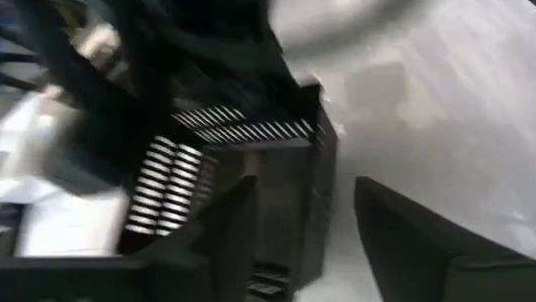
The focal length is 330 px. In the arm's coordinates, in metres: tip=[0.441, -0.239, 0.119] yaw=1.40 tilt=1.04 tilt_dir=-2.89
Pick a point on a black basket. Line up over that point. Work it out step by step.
Black basket: at (285, 163)
Spot straight below the gripper: (421, 259)
Error right in the image ≈ -0.086 m
Error up in the image ≈ 0.083 m
Image right, in the arm's axes = (cos(yaw), sin(yaw)) = (cos(1.40), sin(1.40)) = (0.170, 0.985)
Image up, in the arm's axes = (-sin(yaw), cos(yaw)) = (-0.985, 0.170)
Move = error right × image right + error up × image up = -0.086 × (0.170, 0.985) + 0.083 × (-0.985, 0.170) = (-0.096, -0.071) m
Goal = tip + move = (0.441, -0.239) + (-0.096, -0.071) = (0.345, -0.310) m
Distance to move = √((-0.096)² + (-0.071)²) = 0.119 m
Lined up before moving (within 0.02 m)? 0.119 ≥ 0.02, so no
